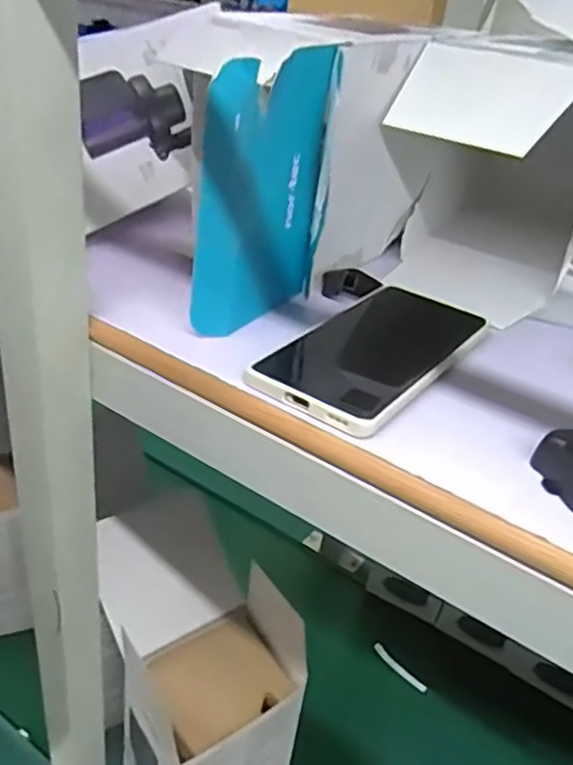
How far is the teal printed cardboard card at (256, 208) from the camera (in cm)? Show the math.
Edges: (256, 59), (223, 336)
Real size ~ 15.7 cm
Size in the image = sqrt((256 - 223)**2 + (336 - 59)**2) = 279 px
Focal length ~ 670 px
Distance = focal length * real size / size in the image = 670 * 15.7 / 279 = 37.7 cm
